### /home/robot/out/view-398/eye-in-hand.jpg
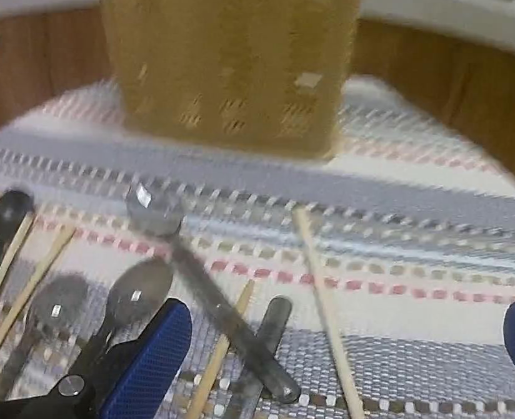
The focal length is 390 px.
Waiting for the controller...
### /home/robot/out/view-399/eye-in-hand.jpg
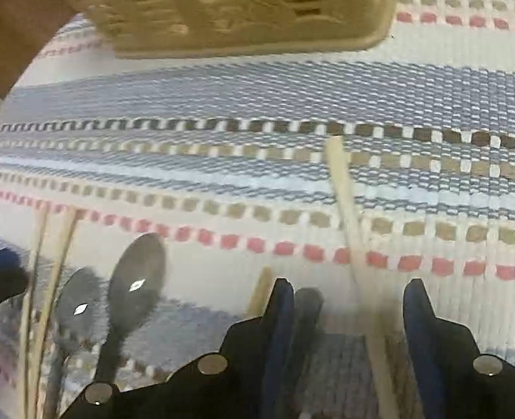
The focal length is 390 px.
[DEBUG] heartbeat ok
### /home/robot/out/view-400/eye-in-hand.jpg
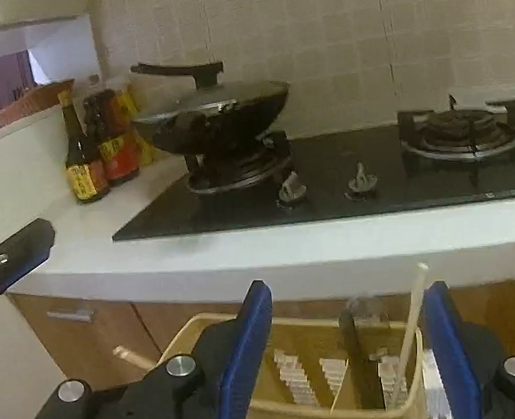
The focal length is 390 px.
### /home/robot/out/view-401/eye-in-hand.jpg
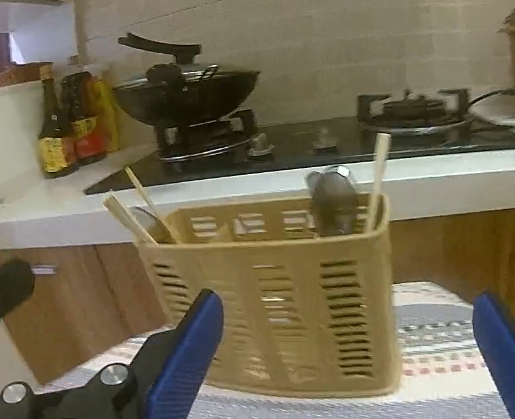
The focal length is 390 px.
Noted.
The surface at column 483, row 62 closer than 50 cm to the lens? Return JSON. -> {"value": false}
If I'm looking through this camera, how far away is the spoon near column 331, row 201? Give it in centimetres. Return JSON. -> {"value_cm": 26.9}
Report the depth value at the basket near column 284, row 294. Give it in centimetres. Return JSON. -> {"value_cm": 24.7}
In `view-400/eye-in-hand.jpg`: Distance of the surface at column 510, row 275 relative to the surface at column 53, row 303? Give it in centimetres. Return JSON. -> {"value_cm": 72.3}
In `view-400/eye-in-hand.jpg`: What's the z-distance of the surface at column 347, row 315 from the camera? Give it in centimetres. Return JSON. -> {"value_cm": 23.3}
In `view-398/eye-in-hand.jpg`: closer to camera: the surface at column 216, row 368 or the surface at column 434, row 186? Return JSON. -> {"value": "surface at column 216, row 368"}
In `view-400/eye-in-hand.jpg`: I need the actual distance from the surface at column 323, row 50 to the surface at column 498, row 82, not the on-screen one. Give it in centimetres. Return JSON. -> {"value_cm": 42.7}
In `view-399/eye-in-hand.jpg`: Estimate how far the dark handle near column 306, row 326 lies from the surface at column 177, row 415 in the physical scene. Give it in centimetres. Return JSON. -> {"value_cm": 8.6}
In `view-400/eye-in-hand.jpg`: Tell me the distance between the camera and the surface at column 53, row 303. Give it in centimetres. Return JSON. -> {"value_cm": 63.7}
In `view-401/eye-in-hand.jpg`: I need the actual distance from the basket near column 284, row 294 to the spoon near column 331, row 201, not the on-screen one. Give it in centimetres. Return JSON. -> {"value_cm": 7.4}
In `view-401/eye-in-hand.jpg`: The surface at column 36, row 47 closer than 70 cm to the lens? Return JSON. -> {"value": false}
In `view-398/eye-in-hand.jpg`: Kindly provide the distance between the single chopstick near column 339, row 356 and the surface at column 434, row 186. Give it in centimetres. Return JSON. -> {"value_cm": 17.4}
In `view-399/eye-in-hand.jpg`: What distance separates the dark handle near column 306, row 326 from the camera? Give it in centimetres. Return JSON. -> {"value_cm": 14.7}
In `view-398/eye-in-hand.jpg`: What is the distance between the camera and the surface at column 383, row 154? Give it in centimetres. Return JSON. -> {"value_cm": 33.6}
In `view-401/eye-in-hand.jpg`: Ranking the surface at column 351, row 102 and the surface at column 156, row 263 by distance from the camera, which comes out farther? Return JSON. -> {"value": "surface at column 351, row 102"}
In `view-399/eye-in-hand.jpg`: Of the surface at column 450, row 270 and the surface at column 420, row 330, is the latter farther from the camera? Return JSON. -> {"value": false}
